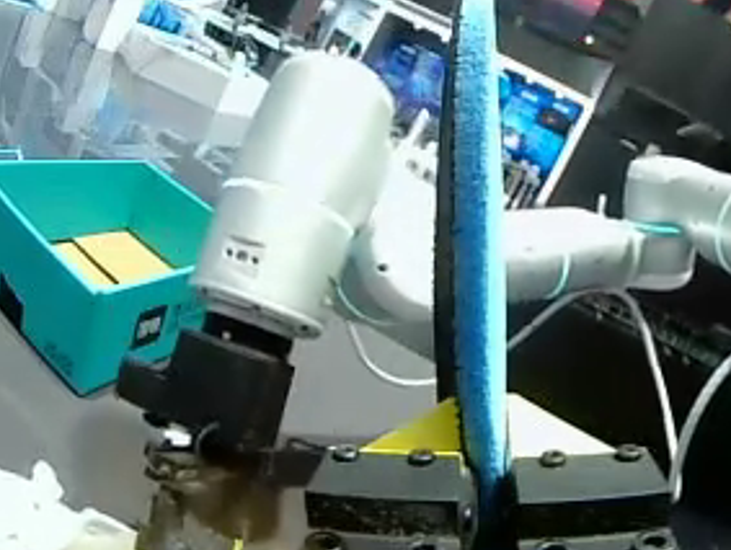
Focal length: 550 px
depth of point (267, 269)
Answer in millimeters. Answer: approximately 329 mm
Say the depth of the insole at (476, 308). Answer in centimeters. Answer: approximately 9.3 cm
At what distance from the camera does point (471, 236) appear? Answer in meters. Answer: approximately 0.092 m
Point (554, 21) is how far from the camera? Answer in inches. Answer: approximately 220.4 in
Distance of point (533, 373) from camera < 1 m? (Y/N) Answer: N
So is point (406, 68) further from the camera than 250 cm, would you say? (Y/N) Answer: Y
